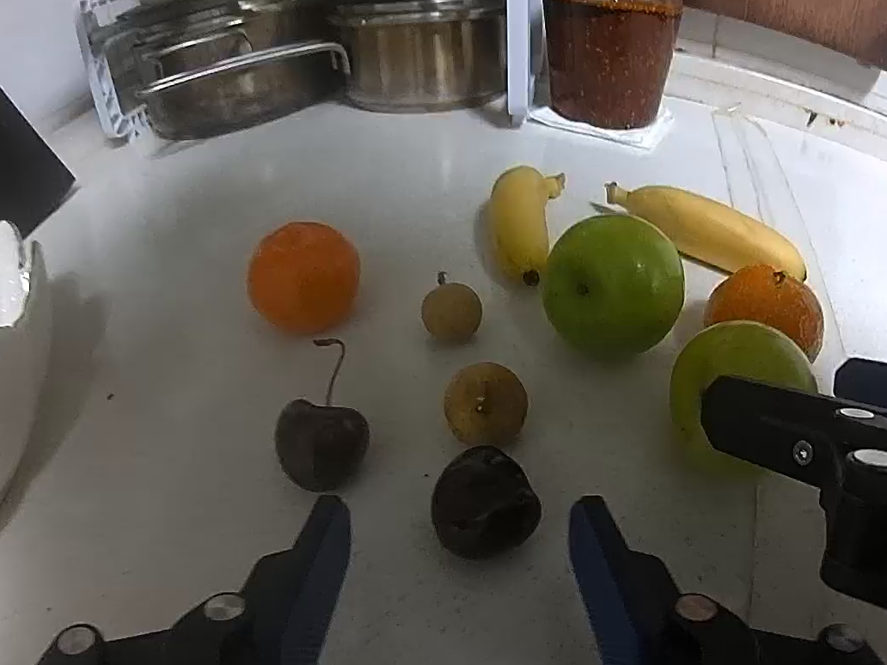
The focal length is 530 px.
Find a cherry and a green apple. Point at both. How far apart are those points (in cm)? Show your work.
Cherry: at (321, 442), depth ≈ 14.7 cm
Green apple: at (614, 283), depth ≈ 16.4 cm
Offset in the image plane ≈ 10.2 cm
Depth offset = 16.4 - 14.7 = 1.7 cm
Straight-line distance = √(offset in the image plane² + depth offset²) = √(10.2² + 1.7²) = 10.3 cm
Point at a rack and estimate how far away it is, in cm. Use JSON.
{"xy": [520, 4], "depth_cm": 27.6}
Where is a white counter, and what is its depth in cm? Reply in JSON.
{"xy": [190, 202], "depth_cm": 30.6}
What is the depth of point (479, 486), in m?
0.135
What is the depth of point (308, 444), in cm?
14.7
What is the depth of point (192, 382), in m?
0.193
